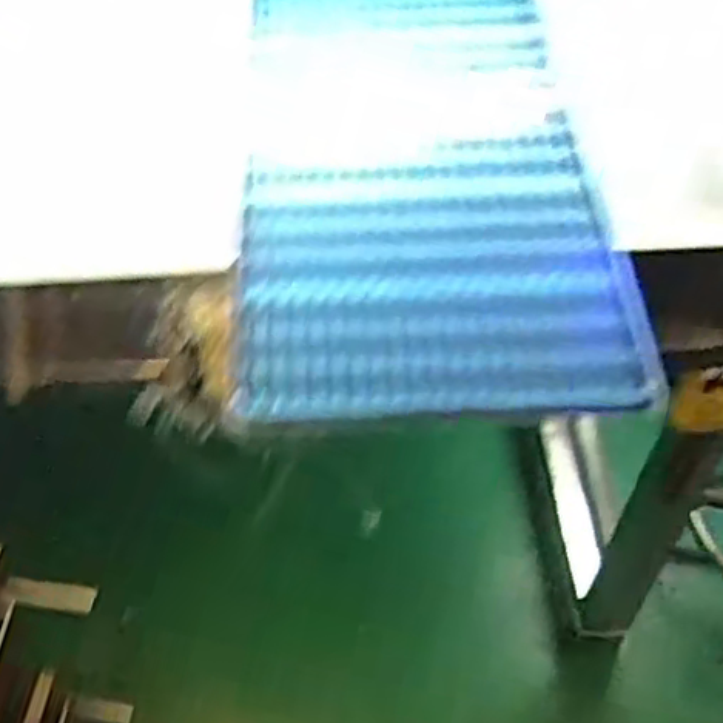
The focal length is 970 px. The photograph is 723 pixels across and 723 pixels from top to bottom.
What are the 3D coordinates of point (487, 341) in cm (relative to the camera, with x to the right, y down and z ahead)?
(7.8, -1.3, 60.9)

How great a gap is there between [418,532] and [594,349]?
2.501 ft

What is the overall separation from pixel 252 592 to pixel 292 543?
0.285 feet

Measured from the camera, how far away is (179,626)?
4.318ft

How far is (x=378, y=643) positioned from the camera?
1.35 m

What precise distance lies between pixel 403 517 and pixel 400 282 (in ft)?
2.43

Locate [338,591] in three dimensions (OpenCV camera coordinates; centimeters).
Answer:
(-3.3, 31.8, 134.6)

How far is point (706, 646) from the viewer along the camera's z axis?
1.34 metres

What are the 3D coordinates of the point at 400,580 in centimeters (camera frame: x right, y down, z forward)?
(5.2, 30.0, 134.0)

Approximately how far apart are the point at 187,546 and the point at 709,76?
3.052 feet

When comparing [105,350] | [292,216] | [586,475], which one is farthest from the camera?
[586,475]

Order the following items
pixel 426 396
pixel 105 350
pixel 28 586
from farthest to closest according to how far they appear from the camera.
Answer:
pixel 28 586
pixel 105 350
pixel 426 396

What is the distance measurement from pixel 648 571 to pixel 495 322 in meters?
0.73

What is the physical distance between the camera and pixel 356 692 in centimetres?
134.5

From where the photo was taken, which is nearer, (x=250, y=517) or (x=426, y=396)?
(x=426, y=396)

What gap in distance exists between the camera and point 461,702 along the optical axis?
1345 millimetres

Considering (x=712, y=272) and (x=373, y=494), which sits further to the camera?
(x=373, y=494)

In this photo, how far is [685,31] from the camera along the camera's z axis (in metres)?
1.22

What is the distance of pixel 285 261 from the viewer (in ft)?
2.13

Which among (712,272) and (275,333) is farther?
(712,272)

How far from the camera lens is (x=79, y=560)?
1283mm

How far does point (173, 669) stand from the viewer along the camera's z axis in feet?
4.30

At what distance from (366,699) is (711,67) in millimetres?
958
